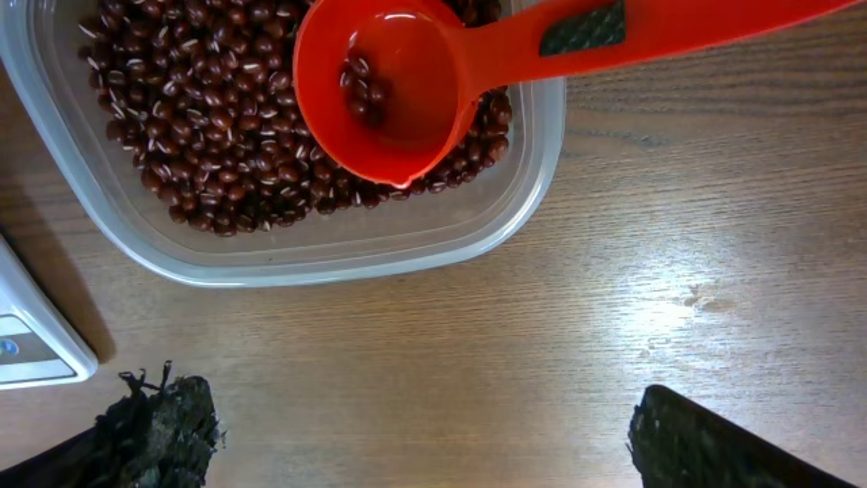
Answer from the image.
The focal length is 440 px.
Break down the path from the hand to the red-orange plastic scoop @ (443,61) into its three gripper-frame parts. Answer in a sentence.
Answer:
The gripper-frame move from the fingertips to the red-orange plastic scoop @ (443,61) is 0.4 cm right, 6.5 cm up and 8.1 cm forward.
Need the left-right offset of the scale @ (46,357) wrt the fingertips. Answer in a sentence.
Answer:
To line the gripper up with the scale @ (46,357), it needs to move 24.0 cm left.
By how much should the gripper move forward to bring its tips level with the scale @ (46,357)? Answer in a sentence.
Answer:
The approach depth from the fingertips to the scale @ (46,357) is about 14.4 cm.
